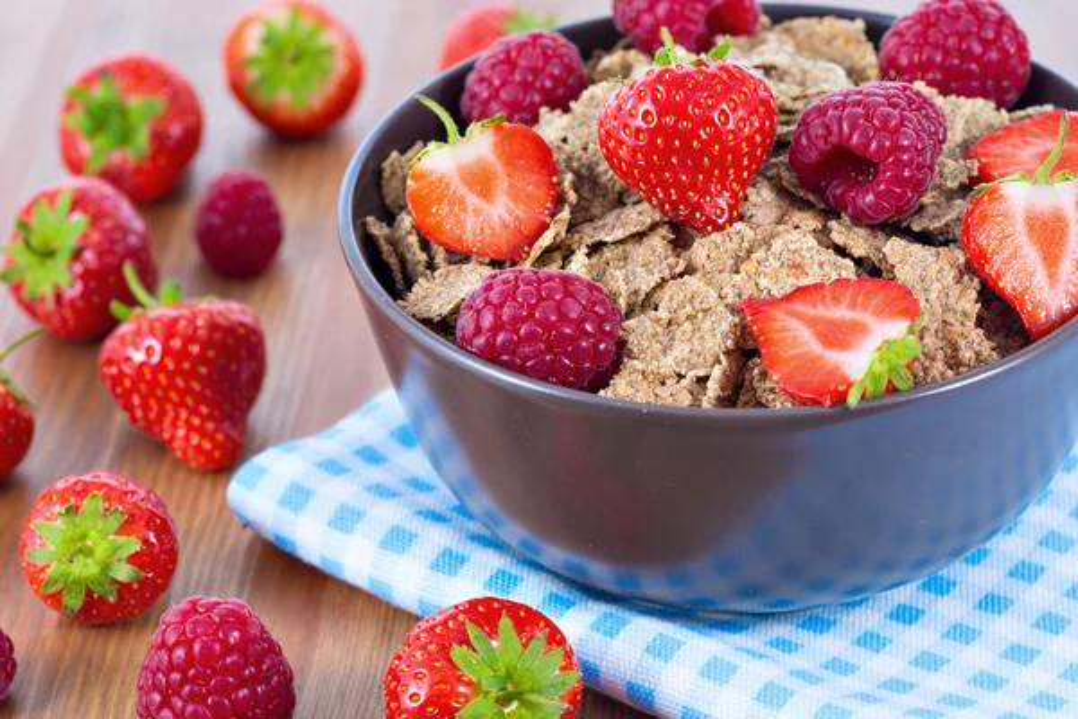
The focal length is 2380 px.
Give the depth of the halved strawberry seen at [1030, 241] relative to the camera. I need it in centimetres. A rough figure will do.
It's about 40 centimetres away.
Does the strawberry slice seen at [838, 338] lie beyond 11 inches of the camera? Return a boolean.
True
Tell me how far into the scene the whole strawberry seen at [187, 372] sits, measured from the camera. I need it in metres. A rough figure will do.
Close to 0.49 metres.
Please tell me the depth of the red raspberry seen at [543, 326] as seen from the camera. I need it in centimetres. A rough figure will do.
Close to 40 centimetres.
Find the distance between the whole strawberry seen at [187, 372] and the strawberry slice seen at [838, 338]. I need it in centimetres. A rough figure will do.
My estimate is 16 centimetres.
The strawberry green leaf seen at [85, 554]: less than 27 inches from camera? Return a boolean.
True
